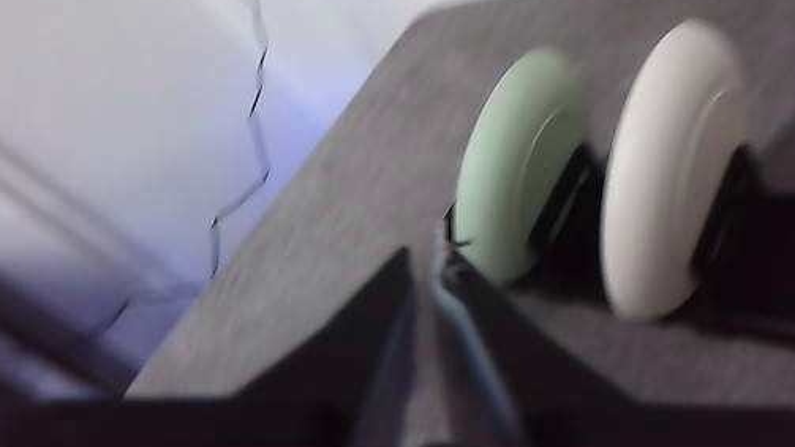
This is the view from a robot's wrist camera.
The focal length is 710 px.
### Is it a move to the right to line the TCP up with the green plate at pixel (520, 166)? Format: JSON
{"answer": true}

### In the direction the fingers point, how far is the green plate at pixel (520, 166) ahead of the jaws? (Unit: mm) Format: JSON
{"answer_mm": 345}

